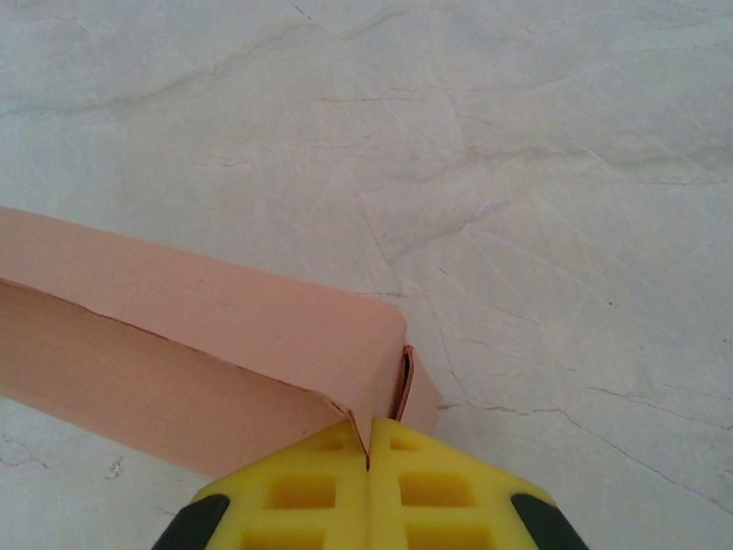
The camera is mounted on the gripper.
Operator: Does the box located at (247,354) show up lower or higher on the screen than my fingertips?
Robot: higher
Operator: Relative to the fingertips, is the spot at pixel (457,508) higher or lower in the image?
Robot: lower
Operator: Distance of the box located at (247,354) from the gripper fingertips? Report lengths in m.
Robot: 0.031 m
